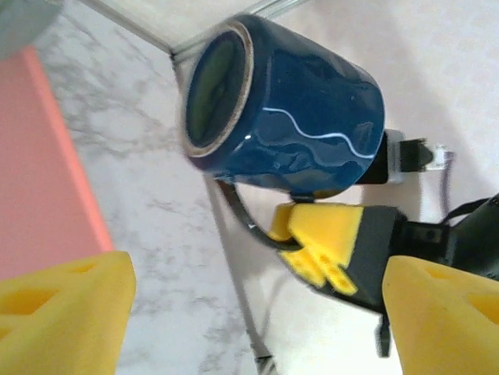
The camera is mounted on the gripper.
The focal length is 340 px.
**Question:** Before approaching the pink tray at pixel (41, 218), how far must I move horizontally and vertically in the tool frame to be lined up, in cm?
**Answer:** It's 23.0 cm left and 14.9 cm down in the gripper's frame.

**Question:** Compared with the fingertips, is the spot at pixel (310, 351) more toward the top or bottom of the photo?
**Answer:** The spot at pixel (310, 351) is closer to the bottom edge than the fingertips.

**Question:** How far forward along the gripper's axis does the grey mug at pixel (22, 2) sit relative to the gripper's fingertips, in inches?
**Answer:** Looks like 10.6 in.

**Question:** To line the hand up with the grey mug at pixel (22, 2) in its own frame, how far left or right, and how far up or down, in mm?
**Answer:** To line the gripper up with the grey mug at pixel (22, 2) in its own frame, it should move 222 mm left and 51 mm up.

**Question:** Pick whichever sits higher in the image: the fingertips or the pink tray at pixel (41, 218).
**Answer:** In the image, the pink tray at pixel (41, 218) appears higher than the fingertips.

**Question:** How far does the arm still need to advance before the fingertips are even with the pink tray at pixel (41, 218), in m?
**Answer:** 0.206 m.

